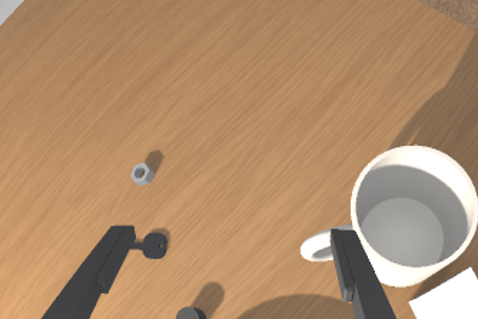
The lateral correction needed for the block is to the right.
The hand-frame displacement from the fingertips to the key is 3.8 in left, 5.7 in down and 7.5 in forward.
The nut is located 11.5 in from the end effector's fingertips.
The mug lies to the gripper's right.
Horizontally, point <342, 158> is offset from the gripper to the right.
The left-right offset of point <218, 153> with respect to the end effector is 1.5 in left.
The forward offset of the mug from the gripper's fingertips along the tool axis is 6.5 in.
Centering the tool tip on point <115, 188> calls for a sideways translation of 5.8 in left.
